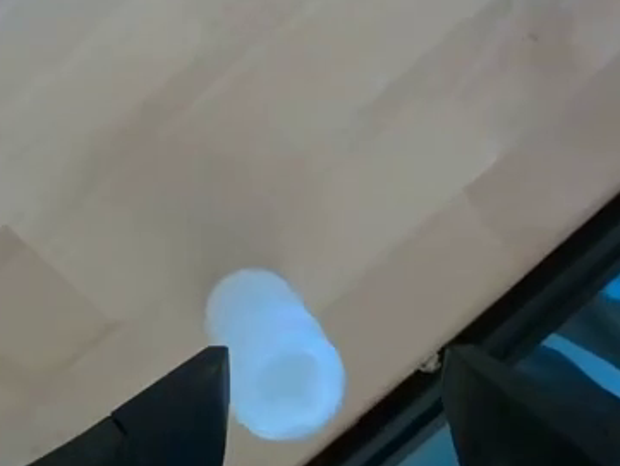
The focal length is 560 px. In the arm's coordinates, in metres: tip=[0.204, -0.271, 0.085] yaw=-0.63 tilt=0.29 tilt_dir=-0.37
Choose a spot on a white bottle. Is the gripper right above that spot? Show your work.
White bottle: at (273, 353)
Where the gripper would land: (236, 261)
Gap right in the picture: about -0.003 m
Gap up in the picture: about -0.010 m
Picture right, in the arm's axes = (cos(yaw), sin(yaw)) = (cos(-0.63), sin(-0.63)) = (0.808, -0.589)
Picture up, in the arm's axes = (-sin(yaw), cos(yaw)) = (0.589, 0.808)
Move = gap right * picture right + gap up * picture up = -0.003 * (0.808, -0.589) + (-0.010) * (0.589, 0.808) = (-0.008, -0.006) m
New position = tip + move = (0.204, -0.271) + (-0.008, -0.006) = (0.196, -0.277) m
Distance to move = sqrt((-0.008)^2 + (-0.006)^2) = 0.010 m
Lined up (within 0.02 m)? 0.010 < 0.02, so yes
